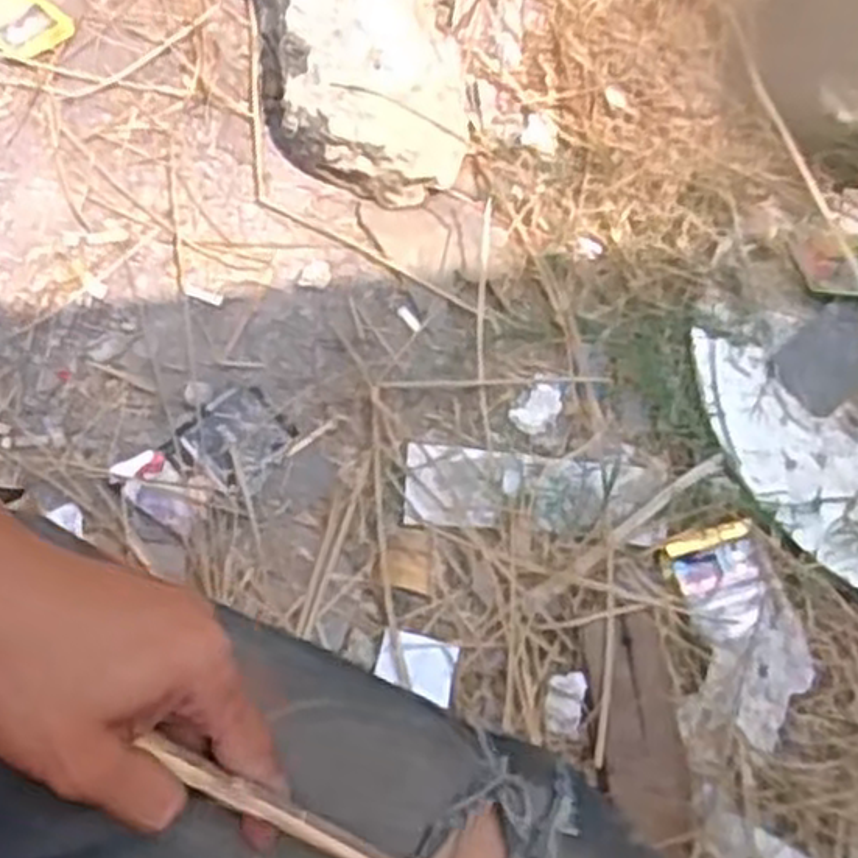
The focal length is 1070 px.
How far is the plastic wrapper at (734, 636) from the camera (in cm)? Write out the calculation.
Edge pixels: (711, 525), (772, 753)
Real size ≈ 16.7 cm
Size in pixels = √((772 − 711)² + (753 − 525)²) = 236 px
Distance from the camera = focal length × real size / size in pixels = 1070 × 16.7 / 236 = 75.7 cm
